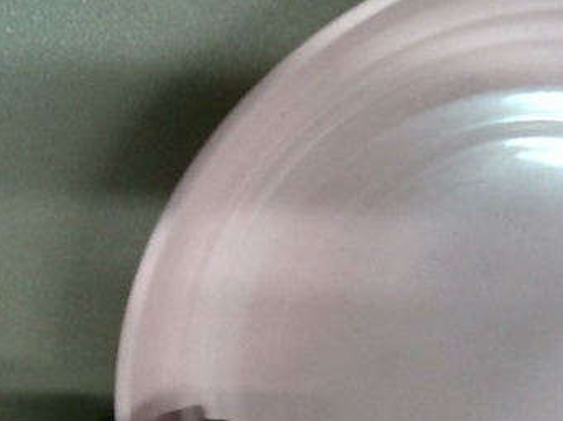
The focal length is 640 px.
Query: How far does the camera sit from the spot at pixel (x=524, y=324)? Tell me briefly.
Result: Looks like 0.169 m.
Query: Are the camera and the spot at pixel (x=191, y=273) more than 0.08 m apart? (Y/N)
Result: Y.
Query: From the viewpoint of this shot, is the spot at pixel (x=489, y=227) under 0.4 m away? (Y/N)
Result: Y.
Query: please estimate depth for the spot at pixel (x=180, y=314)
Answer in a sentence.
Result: I'd estimate 0.141 m.
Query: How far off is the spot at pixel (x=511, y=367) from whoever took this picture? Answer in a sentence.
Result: The spot at pixel (x=511, y=367) sits about 0.171 m away.
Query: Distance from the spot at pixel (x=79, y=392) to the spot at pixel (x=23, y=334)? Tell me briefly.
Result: ~0.021 m
